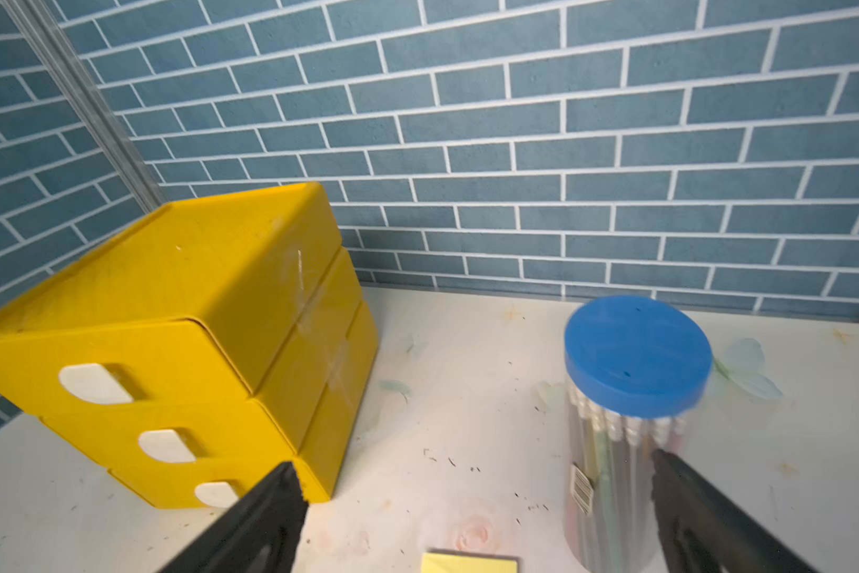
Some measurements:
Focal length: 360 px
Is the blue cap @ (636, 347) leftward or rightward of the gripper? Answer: Right.
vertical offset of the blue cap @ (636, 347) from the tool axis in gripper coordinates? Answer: Down by 2.7 centimetres.
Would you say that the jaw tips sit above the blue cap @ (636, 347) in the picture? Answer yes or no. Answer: No.
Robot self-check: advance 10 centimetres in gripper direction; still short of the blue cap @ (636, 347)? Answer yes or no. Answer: No.
